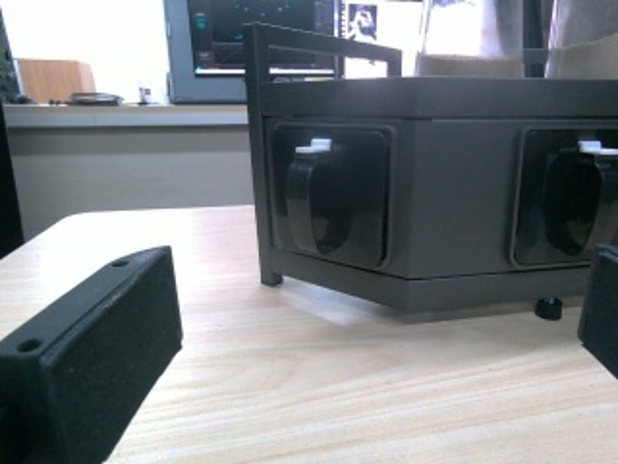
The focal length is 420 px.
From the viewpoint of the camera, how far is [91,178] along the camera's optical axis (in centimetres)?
150.9

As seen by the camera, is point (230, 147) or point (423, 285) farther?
point (230, 147)

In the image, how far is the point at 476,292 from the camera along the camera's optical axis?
25.7 cm

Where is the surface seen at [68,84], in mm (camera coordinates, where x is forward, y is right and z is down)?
(3354, -1846, -1139)

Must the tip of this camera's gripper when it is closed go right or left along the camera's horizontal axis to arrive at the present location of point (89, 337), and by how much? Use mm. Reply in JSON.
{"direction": "left", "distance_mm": 53}

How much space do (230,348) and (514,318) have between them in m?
0.183

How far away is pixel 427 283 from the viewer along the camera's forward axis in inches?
9.74

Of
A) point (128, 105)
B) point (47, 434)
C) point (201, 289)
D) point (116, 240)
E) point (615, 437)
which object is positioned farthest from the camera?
point (128, 105)

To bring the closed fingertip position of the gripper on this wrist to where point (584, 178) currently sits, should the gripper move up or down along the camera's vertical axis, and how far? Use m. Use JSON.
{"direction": "up", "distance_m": 0.039}

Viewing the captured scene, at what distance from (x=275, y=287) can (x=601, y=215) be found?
0.734ft

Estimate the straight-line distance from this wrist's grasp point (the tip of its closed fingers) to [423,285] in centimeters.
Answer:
14.7

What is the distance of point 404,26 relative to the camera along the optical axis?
1.798 m

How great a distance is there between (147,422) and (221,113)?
1444 millimetres

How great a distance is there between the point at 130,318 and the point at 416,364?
0.174 m

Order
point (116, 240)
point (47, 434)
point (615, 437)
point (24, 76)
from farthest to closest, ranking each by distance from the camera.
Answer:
point (24, 76) > point (116, 240) > point (615, 437) > point (47, 434)

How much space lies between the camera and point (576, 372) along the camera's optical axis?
20.6 centimetres

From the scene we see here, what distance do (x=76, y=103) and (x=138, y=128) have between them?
0.209 metres

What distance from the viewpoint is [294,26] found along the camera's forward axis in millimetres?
1805

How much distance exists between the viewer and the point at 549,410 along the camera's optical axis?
0.592ft

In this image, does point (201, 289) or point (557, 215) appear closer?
point (557, 215)

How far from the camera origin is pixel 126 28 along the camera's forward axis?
11.117 feet

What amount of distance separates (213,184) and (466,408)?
59.06 inches

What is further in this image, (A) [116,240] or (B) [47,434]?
(A) [116,240]

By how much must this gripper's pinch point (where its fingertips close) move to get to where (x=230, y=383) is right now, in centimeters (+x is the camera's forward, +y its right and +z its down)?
(9.7, -5.6, 6.7)

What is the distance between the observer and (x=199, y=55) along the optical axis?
1781mm

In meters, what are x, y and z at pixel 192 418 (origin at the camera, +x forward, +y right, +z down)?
(0.187, -0.051, 0.082)

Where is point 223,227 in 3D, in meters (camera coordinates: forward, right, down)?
(0.504, -0.100, -0.006)
